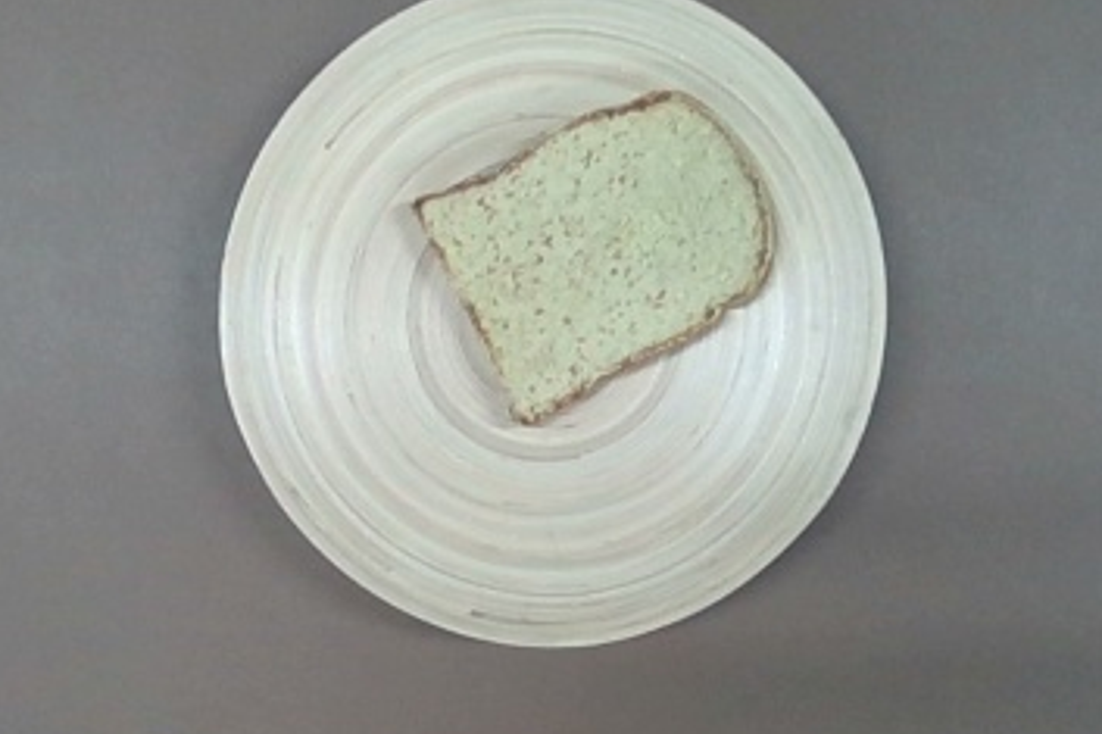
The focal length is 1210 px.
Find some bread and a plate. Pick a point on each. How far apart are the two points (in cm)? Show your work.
Bread: pixel (619, 235), depth ≈ 55.0 cm
Plate: pixel (591, 526), depth ≈ 58.2 cm
Gap in the image plane ≈ 13.2 cm
Depth gap = 58.2 - 55.0 = 3.2 cm
Straight-line distance = sqrt(gap in the image plane^2 + depth gap^2) = sqrt(13.2^2 + 3.2^2) = 13.6 cm
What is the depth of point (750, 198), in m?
0.54
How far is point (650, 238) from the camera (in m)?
0.55
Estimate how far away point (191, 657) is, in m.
0.62
